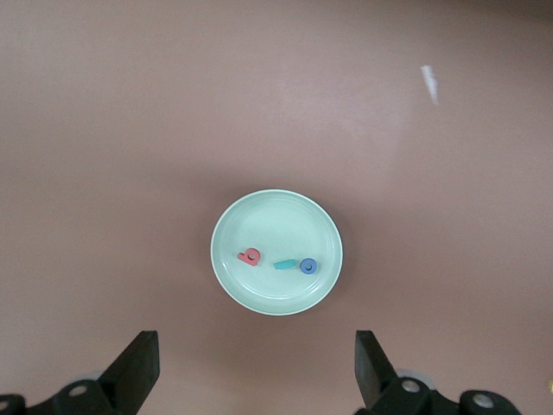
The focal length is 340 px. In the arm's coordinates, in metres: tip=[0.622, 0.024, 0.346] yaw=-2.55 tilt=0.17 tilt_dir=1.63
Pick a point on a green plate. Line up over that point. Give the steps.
Green plate: at (281, 224)
Where the gripper would land: (292, 199)
Offset right in the image ≈ -0.017 m
Offset up in the image ≈ -0.040 m
Image right, in the arm's axes = (cos(yaw), sin(yaw)) = (cos(-2.55), sin(-2.55)) = (-0.830, -0.558)
Image up, in the arm's axes = (-sin(yaw), cos(yaw)) = (0.558, -0.830)
Move = offset right × image right + offset up × image up = -0.017 × (-0.830, -0.558) + (-0.040) × (0.558, -0.830) = (-0.008, 0.043) m
Goal = tip + move = (0.622, 0.024) + (-0.008, 0.043) = (0.614, 0.067) m
Distance to move = √((-0.008)² + 0.043²) = 0.044 m
Lined up before moving (within 0.02 m)? 0.044 ≥ 0.02, so no
